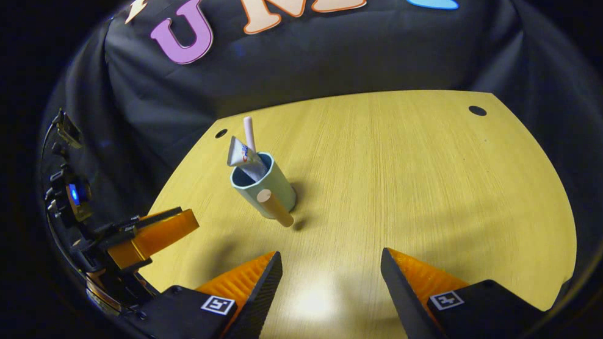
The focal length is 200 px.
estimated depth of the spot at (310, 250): 28.5 cm
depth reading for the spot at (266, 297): 9.8 cm
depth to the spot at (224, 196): 43.8 cm
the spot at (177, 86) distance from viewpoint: 54.2 cm
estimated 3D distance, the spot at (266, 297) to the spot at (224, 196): 37.6 cm
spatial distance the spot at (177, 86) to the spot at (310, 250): 72.3 cm
